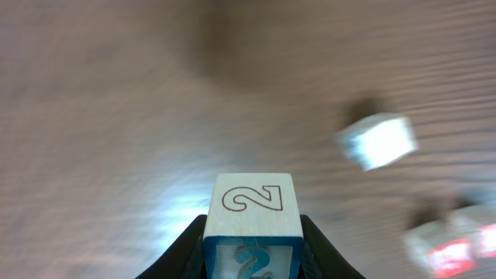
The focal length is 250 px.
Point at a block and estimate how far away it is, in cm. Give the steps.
Location: (253, 232)
Edges: (205, 226), (301, 226)
Span in pixels = 301 - 205 = 96 px
Physical span: about 2.9 cm
Depth = focal length * physical span / span in pixels = 250 * 2.9 / 96 = 7.6 cm
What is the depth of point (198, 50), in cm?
19.4
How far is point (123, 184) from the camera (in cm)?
20.3
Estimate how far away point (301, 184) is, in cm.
21.8
